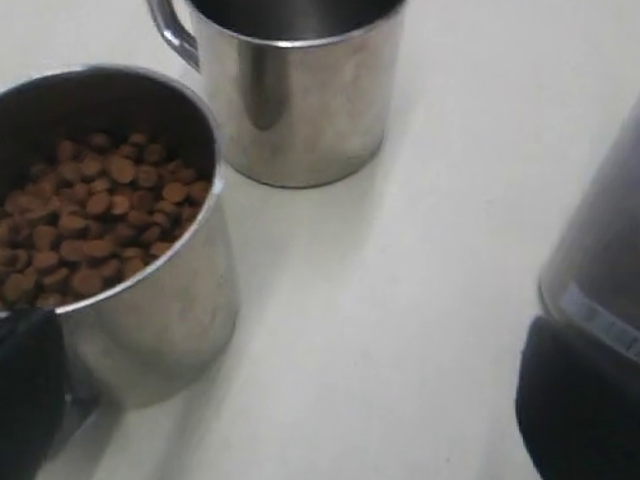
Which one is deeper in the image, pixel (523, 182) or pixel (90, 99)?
Pixel (523, 182).

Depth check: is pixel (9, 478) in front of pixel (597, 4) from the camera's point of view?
Yes.

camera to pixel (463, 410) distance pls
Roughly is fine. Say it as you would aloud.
Eleven centimetres.

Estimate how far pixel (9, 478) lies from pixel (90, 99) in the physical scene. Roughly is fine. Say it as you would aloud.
Fourteen centimetres.

